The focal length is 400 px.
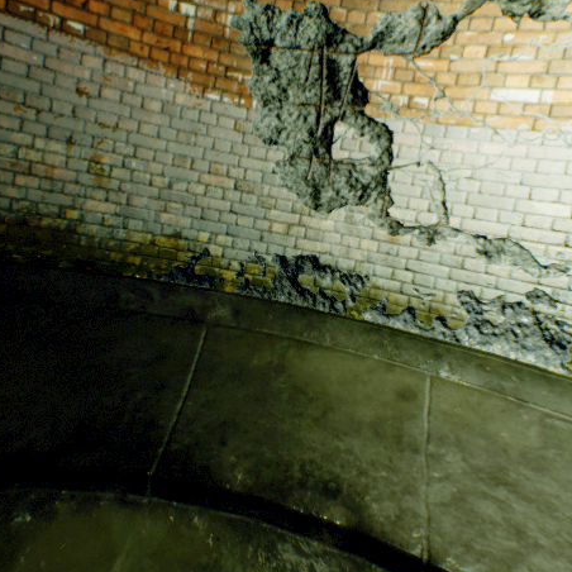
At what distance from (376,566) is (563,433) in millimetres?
1479

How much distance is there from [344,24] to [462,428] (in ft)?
9.71

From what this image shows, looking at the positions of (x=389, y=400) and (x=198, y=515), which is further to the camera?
(x=389, y=400)

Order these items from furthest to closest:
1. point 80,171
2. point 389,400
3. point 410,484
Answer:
point 80,171 → point 389,400 → point 410,484

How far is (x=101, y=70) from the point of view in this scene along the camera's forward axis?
9.36ft

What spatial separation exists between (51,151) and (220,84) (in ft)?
4.40

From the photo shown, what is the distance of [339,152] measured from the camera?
3.12m

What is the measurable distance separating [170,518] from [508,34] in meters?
3.50

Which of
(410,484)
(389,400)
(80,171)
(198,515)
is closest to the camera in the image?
(198,515)

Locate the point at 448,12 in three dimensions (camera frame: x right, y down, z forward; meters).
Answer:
(1.16, -1.97, 2.77)

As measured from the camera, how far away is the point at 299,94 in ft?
10.1

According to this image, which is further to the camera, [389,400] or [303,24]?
[303,24]

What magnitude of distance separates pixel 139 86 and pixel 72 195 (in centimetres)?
96

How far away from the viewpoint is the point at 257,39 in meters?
3.01

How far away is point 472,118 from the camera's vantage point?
2822 millimetres

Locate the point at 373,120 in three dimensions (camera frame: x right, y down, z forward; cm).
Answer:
(68, -128, 303)

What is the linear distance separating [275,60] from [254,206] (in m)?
1.15

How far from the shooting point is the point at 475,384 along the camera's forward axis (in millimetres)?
2875

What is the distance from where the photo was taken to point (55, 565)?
1519 mm

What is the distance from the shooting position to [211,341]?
3048 mm

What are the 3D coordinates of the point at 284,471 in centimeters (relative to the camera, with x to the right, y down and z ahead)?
(-1, 92, 209)

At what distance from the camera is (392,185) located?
10.1 ft

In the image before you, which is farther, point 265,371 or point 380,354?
point 380,354
